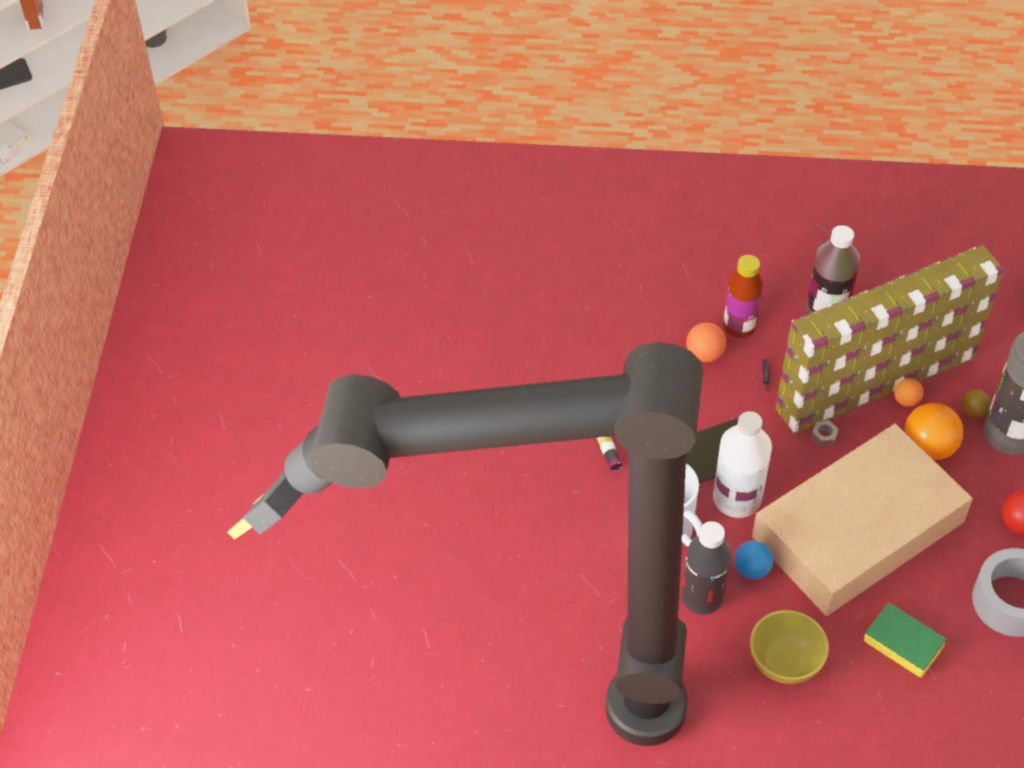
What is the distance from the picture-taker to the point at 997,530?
2430 mm

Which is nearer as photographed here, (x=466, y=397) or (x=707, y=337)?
(x=466, y=397)

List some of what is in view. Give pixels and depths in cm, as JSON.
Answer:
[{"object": "ball", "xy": [706, 342], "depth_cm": 256.1}, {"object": "bowl", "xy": [788, 646], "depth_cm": 232.4}]

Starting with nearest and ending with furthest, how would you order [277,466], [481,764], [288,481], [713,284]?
[288,481]
[481,764]
[277,466]
[713,284]

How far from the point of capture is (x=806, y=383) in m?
2.434

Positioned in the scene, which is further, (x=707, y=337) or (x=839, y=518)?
(x=707, y=337)

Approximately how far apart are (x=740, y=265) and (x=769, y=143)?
1410 millimetres

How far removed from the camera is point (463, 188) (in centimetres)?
281.0

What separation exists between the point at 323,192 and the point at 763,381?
754 mm

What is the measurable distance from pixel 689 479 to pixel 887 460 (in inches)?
10.84

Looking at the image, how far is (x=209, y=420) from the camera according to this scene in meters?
2.551

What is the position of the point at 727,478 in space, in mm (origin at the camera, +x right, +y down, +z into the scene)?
(286, 125, 2385)

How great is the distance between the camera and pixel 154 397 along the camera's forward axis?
8.451 feet

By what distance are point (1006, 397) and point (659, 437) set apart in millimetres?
879

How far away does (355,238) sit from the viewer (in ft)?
9.026

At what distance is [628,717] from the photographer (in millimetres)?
2233

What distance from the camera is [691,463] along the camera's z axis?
2.490m

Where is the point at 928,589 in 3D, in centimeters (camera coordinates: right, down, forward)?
(55.0, 27.1, 237.7)
